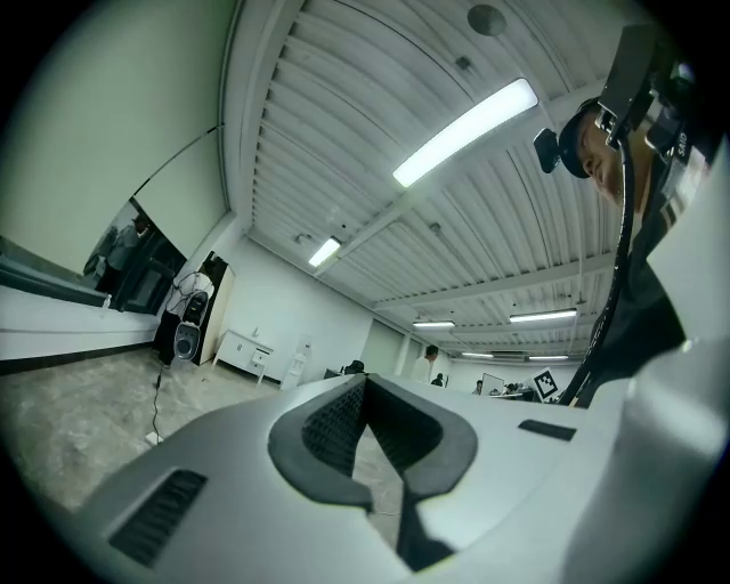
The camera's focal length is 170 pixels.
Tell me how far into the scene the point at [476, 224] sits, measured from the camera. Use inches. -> 70.9in
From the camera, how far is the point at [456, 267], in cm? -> 258.4cm
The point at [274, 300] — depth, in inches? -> 152.9in
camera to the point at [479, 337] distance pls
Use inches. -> 184.4in
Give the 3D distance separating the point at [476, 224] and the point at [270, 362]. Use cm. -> 463.2cm
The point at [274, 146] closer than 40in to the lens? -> No
